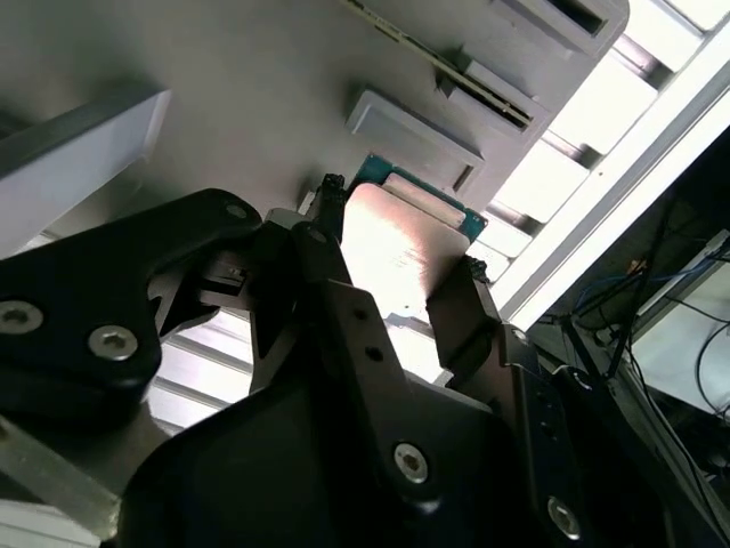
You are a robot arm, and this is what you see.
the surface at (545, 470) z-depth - 7 cm
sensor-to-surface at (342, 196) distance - 14 cm
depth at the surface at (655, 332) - 116 cm
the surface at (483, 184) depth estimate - 20 cm
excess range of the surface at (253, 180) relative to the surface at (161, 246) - 12 cm
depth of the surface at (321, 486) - 6 cm
